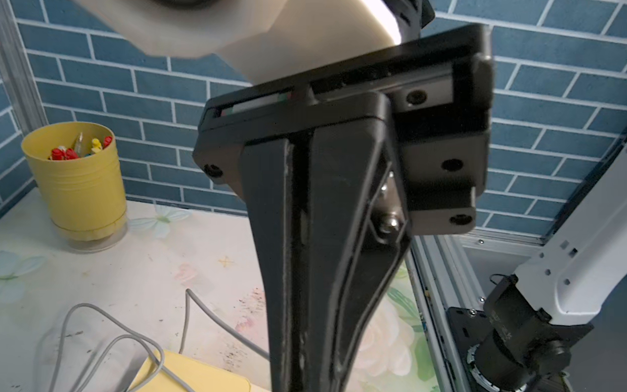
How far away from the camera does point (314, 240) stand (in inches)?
3.87

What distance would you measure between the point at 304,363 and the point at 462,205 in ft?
0.238

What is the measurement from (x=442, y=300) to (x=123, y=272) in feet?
1.639

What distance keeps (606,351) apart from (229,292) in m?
0.577

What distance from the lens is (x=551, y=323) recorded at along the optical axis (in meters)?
0.361

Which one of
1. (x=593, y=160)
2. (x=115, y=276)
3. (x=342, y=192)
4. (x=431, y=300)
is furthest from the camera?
(x=593, y=160)

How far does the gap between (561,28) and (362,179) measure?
0.600m

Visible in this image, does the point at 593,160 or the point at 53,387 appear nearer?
the point at 53,387

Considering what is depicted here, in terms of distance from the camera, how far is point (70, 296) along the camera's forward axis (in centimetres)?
42.9

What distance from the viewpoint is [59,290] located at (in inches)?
17.06

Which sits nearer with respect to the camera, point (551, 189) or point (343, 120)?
point (343, 120)

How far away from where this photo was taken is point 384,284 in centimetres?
13.1

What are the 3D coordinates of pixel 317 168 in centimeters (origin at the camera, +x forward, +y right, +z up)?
(10.3, 0.1, 0.7)

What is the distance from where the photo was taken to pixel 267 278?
104 millimetres

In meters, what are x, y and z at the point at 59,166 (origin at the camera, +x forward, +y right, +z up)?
(0.410, -0.326, 0.035)

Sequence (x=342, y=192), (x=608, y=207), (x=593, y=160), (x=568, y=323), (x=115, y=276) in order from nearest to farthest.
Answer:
(x=342, y=192) → (x=608, y=207) → (x=568, y=323) → (x=115, y=276) → (x=593, y=160)

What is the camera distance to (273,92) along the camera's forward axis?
126 millimetres

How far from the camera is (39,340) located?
374 millimetres

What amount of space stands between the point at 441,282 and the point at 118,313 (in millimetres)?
503

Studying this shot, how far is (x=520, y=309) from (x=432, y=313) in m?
0.163

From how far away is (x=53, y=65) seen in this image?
54.4 cm

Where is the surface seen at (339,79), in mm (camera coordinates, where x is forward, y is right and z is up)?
(119, 8, 35)

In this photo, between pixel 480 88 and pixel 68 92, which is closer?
pixel 480 88
